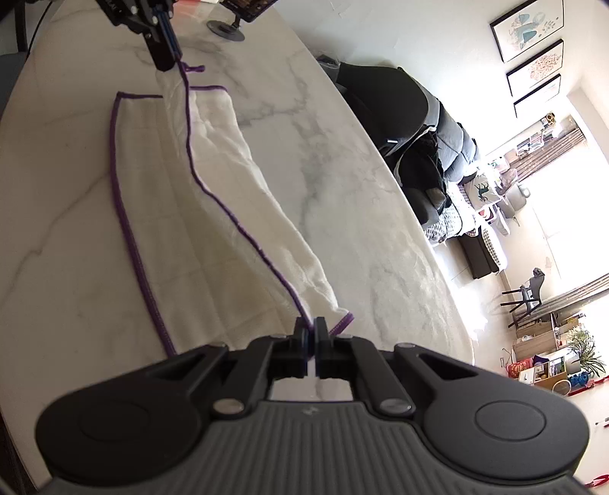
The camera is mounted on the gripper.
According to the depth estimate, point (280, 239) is 19.2cm from the camera.
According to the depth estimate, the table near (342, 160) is 41.2cm from the camera.
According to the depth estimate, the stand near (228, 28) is 38.3cm from the camera.
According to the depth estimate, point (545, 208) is 335.7cm from the camera.
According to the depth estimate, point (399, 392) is 6.2cm from the camera.
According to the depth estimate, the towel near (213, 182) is 20.9cm from the camera.
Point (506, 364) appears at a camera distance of 272.3cm.
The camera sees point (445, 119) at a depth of 168.8cm.
